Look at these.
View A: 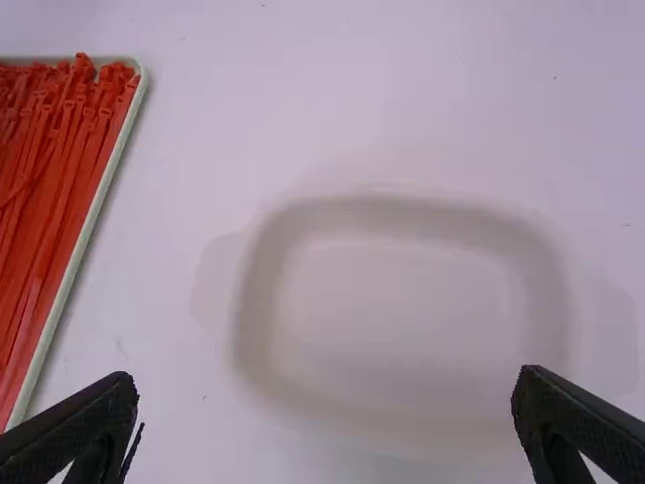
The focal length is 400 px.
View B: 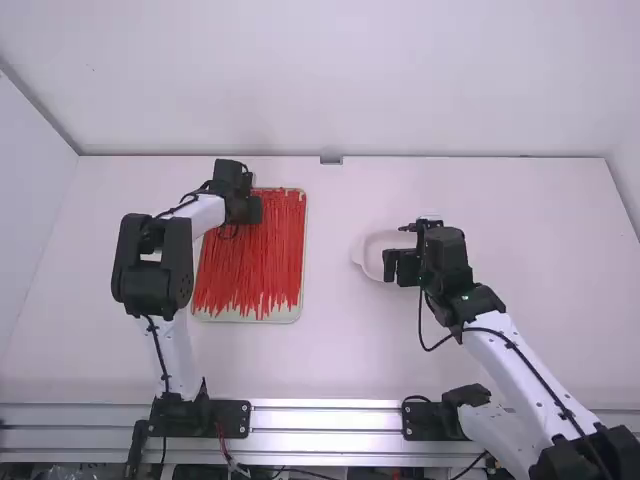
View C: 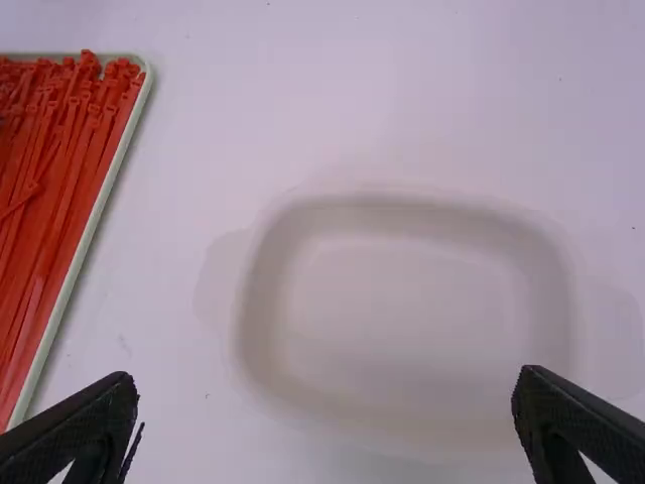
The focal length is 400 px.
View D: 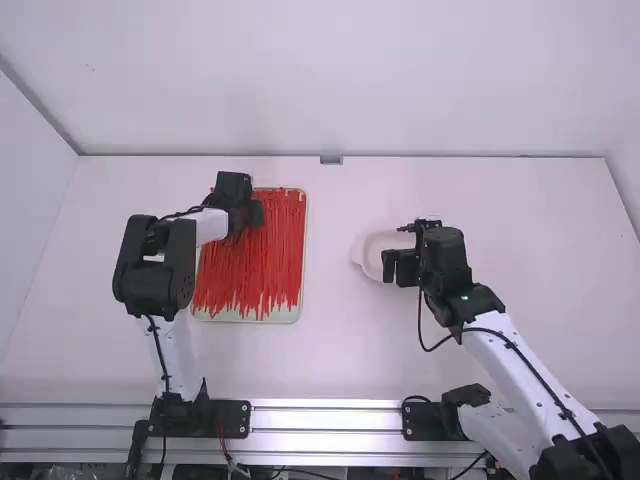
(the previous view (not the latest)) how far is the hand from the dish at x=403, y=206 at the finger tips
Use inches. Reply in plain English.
Approximately 6.9 inches.
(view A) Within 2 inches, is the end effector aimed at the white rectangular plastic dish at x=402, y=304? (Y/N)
N
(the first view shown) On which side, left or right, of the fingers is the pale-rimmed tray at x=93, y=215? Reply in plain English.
Left, that's it.
